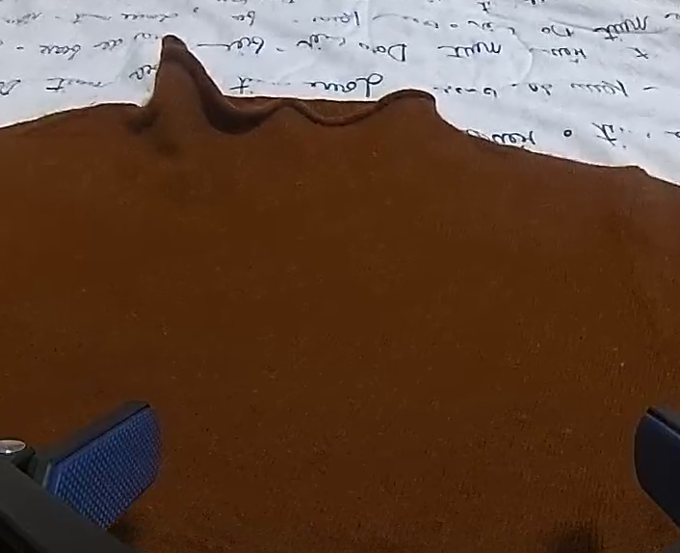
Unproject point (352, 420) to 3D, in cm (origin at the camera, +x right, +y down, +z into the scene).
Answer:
(0.3, 4.2, 20.9)

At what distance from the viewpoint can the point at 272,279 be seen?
0.871 ft

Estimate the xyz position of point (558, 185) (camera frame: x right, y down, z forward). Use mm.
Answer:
(99, -41, 315)

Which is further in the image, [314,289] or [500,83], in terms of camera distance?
[500,83]

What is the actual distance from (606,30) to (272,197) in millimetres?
332

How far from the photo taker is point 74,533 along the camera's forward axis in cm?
7.2

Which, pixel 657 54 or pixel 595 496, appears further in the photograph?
pixel 657 54

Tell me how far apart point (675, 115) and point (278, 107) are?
0.227 meters

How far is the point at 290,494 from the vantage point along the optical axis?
0.187 m

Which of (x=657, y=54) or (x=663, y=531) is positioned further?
(x=657, y=54)

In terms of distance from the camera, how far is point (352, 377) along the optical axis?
0.734ft

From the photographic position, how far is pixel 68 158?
0.348 metres

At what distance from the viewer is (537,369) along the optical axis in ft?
0.726

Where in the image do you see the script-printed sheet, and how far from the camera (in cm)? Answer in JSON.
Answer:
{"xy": [507, 11], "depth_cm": 55.2}

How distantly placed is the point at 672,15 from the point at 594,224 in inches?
13.25

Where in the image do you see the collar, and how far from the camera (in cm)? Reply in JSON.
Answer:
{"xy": [295, 117], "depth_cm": 37.3}

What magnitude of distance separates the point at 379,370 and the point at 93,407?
0.301ft

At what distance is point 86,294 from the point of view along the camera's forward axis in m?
0.260

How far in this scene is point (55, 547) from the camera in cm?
6.9
